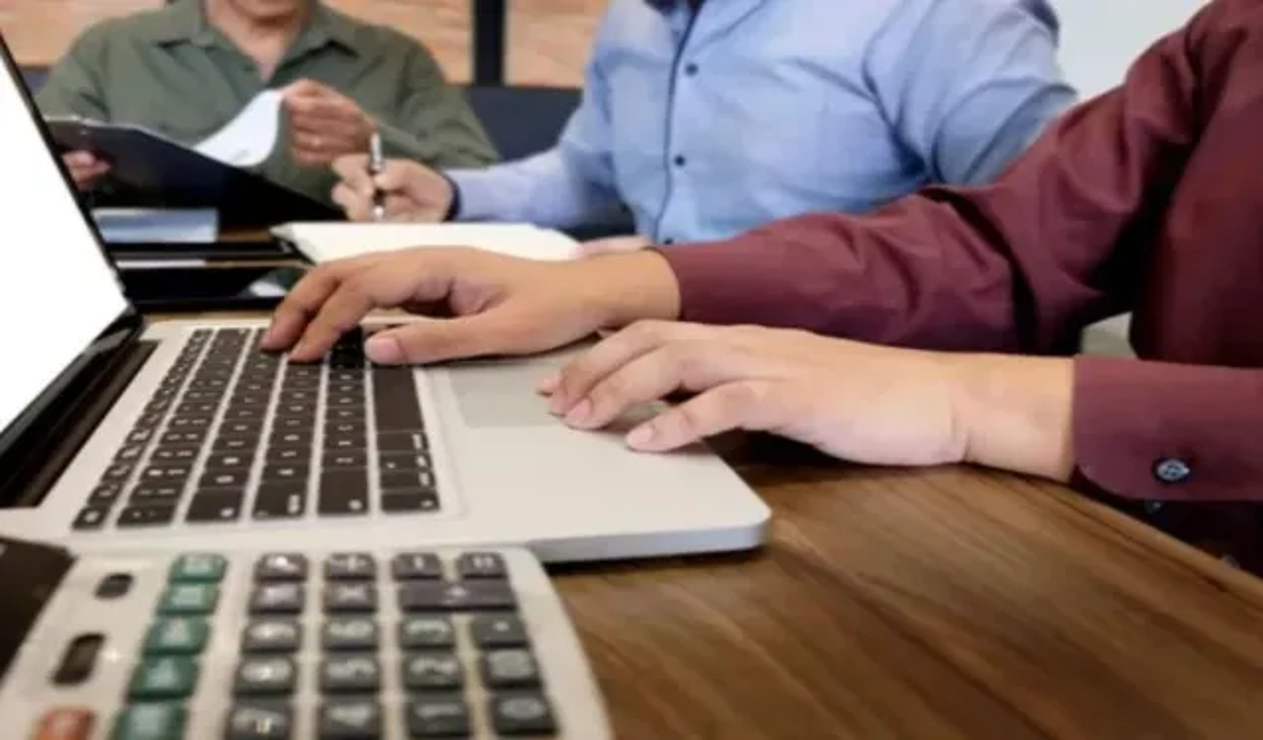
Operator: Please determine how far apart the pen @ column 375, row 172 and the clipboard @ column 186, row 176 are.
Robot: 0.20 meters
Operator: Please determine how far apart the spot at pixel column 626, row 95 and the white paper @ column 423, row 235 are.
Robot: 0.39 meters
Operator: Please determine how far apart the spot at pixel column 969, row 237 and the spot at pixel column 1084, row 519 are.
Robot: 0.32 meters
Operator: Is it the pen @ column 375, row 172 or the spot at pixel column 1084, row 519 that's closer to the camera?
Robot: the spot at pixel column 1084, row 519
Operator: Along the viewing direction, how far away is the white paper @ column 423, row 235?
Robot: 1.68 meters
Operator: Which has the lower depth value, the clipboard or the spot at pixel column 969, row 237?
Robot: the spot at pixel column 969, row 237
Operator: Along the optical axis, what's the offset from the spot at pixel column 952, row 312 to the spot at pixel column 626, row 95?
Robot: 0.60 meters
